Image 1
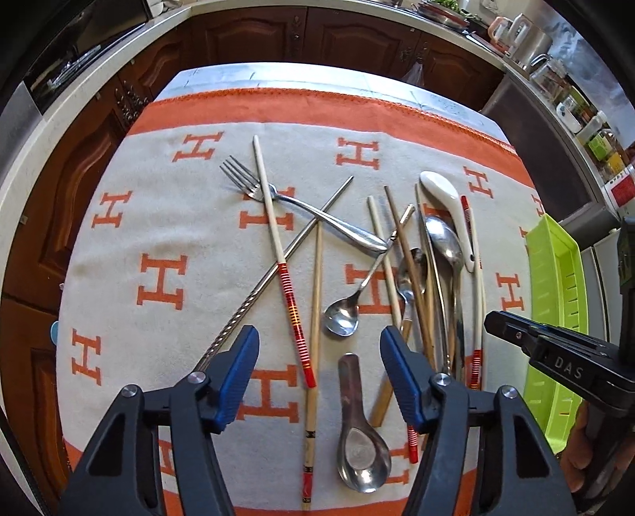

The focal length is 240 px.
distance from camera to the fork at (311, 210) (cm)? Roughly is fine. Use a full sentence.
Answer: The camera is separated from the fork at (311, 210) by 20 centimetres.
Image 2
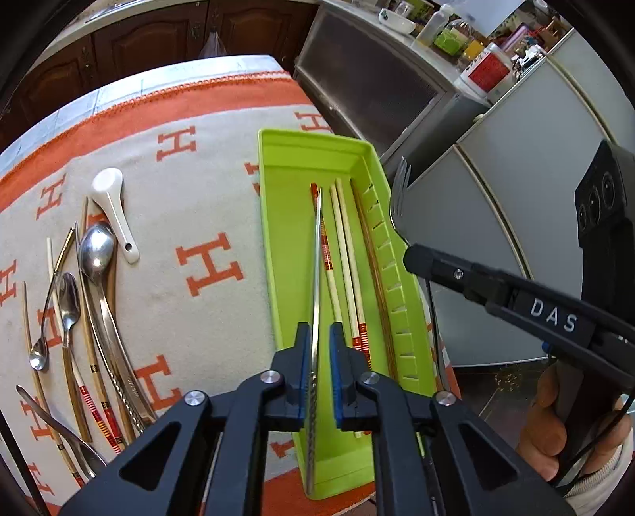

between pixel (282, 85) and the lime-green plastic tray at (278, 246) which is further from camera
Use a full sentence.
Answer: Between the lime-green plastic tray at (278, 246) and pixel (282, 85), the one that lies farther from the camera is pixel (282, 85).
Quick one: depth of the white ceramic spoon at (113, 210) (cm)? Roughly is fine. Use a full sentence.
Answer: Looking through the camera, the white ceramic spoon at (113, 210) is about 15 centimetres away.
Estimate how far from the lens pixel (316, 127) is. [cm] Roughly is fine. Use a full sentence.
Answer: Pixel (316, 127) has a depth from the camera of 27 centimetres.
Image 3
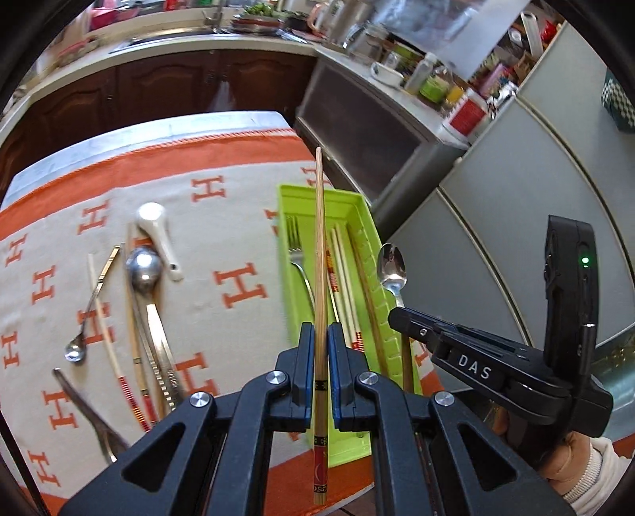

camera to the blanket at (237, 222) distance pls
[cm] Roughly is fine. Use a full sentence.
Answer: The estimated depth of the blanket at (237, 222) from the camera is 29 centimetres.
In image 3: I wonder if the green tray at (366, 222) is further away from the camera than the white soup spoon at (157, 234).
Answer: Yes
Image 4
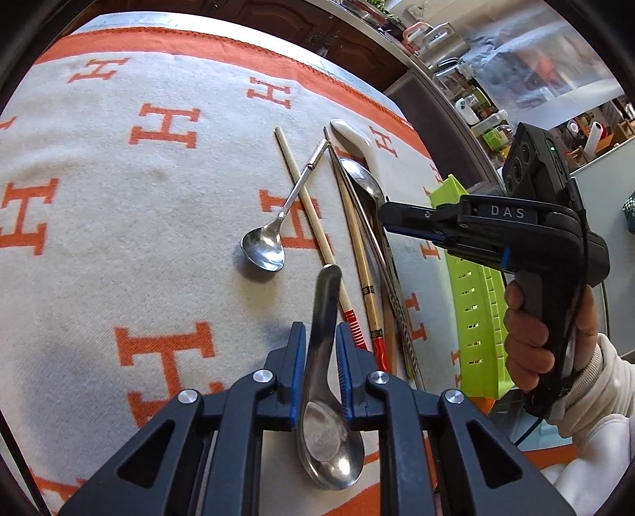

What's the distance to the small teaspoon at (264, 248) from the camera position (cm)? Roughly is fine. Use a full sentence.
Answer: From where the picture was taken, the small teaspoon at (264, 248) is about 12 centimetres away.
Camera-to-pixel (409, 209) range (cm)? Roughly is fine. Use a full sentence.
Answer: The distance between the lens and pixel (409, 209) is 16 centimetres.
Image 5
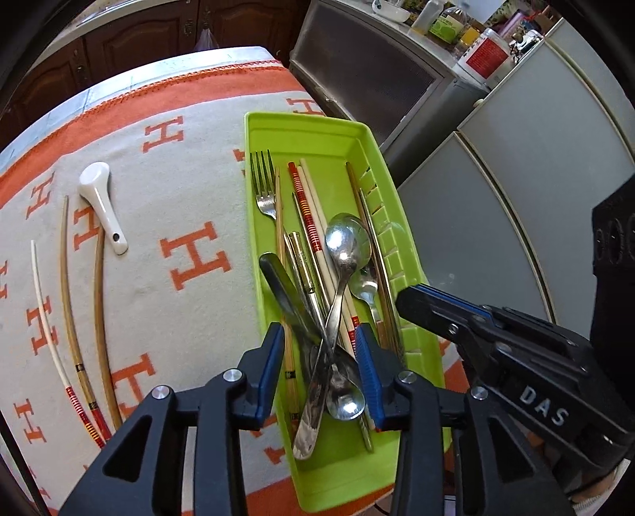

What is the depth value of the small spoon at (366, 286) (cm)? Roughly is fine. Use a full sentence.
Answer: Along the camera's viewing axis, the small spoon at (366, 286) is 19 centimetres out.
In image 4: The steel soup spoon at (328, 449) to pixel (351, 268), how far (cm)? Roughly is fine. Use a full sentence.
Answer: A straight line from the steel soup spoon at (328, 449) to pixel (351, 268) would be 12 centimetres long.
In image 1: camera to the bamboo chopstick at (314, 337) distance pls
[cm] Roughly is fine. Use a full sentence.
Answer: The distance between the lens and the bamboo chopstick at (314, 337) is 17 centimetres.
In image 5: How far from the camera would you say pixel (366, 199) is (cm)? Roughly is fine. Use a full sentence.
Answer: Pixel (366, 199) appears at a camera distance of 22 centimetres.
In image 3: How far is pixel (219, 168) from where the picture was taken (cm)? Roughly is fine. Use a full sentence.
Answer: The camera depth at pixel (219, 168) is 32 centimetres.
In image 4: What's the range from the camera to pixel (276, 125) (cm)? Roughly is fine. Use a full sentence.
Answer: Along the camera's viewing axis, pixel (276, 125) is 17 centimetres out.
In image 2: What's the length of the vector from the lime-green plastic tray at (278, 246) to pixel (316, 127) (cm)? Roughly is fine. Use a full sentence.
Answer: The estimated distance from pixel (316, 127) to the lime-green plastic tray at (278, 246) is 18 centimetres.
